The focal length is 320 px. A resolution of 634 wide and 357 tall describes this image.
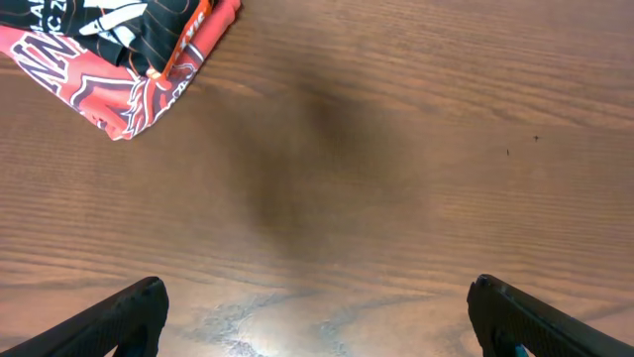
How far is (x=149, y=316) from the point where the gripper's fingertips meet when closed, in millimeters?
46

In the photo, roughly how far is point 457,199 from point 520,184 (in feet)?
0.232

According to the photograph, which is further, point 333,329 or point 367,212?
point 367,212

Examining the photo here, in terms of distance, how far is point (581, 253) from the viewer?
0.311m

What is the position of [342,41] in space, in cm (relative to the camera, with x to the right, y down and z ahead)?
(2.4, -15.0, 34.7)

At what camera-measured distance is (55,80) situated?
28.1 cm

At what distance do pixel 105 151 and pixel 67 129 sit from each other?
4.3 cm

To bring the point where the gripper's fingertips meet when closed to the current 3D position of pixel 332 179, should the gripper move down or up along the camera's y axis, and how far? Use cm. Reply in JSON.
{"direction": "up", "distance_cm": 3.3}

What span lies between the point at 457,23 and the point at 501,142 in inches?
5.79

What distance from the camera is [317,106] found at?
326 mm

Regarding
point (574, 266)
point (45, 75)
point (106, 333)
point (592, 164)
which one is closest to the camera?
point (106, 333)

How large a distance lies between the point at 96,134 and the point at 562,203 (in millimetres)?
461

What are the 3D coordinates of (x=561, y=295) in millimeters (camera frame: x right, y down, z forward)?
(227, 109, 300)

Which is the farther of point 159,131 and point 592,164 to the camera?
point 592,164

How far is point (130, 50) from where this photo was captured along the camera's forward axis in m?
0.266

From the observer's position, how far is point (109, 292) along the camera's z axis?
27.0cm

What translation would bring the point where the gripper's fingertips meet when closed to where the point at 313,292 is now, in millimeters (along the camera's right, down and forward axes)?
(-5, 65, 188)

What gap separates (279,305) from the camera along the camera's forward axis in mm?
278

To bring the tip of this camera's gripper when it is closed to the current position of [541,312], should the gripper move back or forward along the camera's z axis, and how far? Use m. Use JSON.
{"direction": "back", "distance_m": 0.024}

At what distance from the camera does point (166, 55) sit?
0.256 meters

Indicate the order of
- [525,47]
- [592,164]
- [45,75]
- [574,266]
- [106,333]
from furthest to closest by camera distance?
1. [525,47]
2. [592,164]
3. [574,266]
4. [45,75]
5. [106,333]

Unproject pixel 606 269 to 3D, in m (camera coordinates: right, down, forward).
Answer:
(0.279, 0.087, 0.309)

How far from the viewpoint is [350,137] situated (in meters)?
0.321

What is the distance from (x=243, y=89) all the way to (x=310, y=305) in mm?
217

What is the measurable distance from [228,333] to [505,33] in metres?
0.428

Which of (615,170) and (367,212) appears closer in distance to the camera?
(367,212)

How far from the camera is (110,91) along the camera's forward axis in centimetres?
28.3
